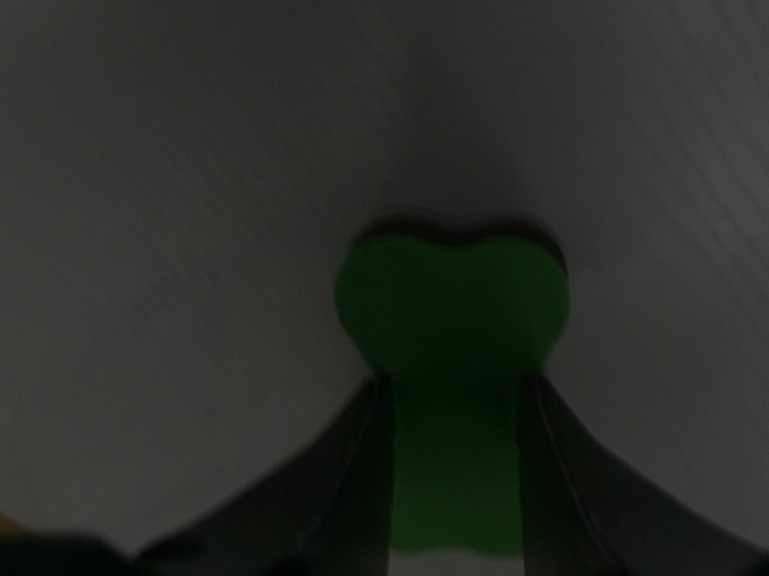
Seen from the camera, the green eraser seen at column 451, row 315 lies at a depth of 14 cm.
